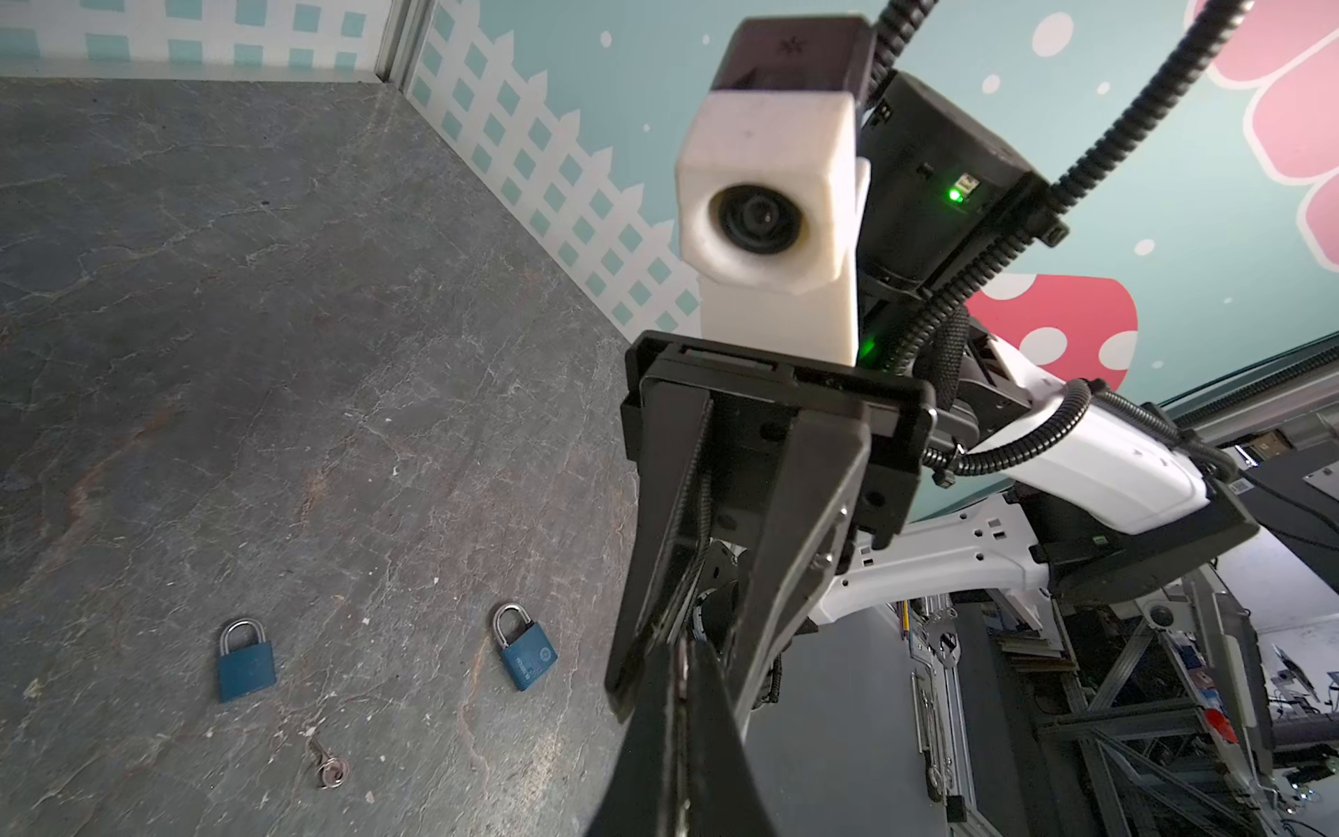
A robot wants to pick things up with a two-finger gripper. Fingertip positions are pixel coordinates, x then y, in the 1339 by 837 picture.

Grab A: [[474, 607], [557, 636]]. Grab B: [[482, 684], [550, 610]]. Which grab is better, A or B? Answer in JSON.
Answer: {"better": "B", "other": "slips"}

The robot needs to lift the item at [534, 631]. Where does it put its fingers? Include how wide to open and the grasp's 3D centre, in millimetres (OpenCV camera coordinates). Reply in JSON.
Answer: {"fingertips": [[488, 668], [543, 619]], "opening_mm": 58, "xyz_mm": [-137, 189, 397]}

